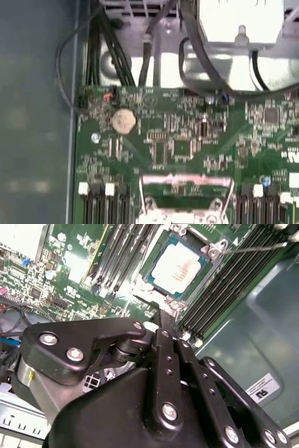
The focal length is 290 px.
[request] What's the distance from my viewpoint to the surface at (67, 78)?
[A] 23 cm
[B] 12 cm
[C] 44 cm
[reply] [A]
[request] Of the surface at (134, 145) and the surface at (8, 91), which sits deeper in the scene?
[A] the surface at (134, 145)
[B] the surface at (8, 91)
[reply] [A]
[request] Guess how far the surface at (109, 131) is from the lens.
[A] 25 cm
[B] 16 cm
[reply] [A]
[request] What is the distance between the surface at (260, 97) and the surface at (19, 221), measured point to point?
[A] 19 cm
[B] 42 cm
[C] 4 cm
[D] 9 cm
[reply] [A]
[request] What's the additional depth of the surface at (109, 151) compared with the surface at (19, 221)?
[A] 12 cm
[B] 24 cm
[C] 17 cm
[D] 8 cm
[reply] [D]
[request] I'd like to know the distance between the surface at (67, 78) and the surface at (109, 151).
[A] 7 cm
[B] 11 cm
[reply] [A]
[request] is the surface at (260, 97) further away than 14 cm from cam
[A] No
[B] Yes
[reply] [B]
